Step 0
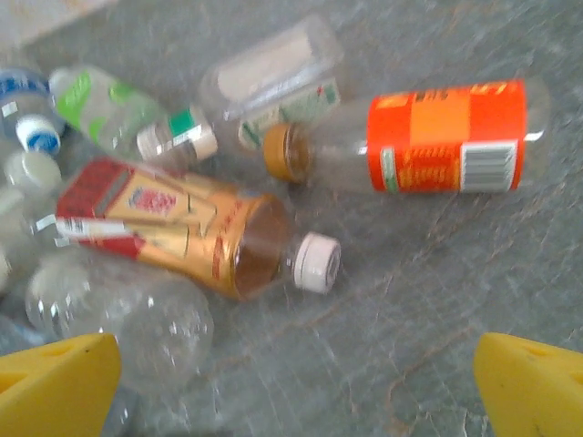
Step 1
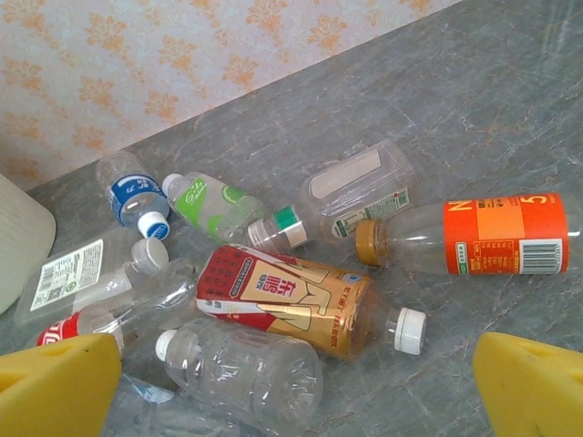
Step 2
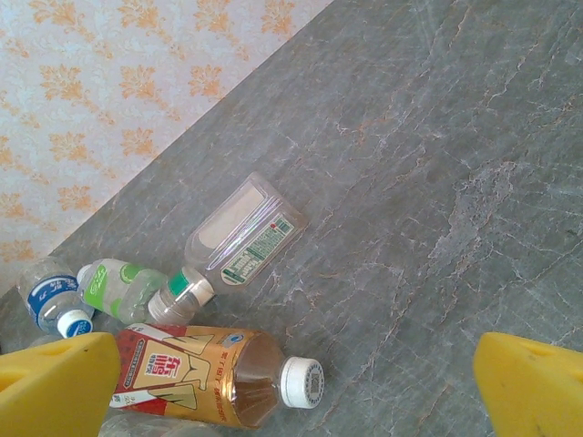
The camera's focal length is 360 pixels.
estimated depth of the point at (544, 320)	210 mm
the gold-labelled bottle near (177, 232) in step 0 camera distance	197 mm
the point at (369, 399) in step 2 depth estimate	238 mm
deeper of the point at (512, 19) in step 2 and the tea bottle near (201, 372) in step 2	The point at (512, 19) in step 2
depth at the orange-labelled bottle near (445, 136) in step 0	179 mm
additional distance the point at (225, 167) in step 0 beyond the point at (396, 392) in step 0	100 mm
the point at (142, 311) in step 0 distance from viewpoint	179 mm
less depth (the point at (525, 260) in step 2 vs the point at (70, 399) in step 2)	The point at (70, 399) in step 2
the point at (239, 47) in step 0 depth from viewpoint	348 mm
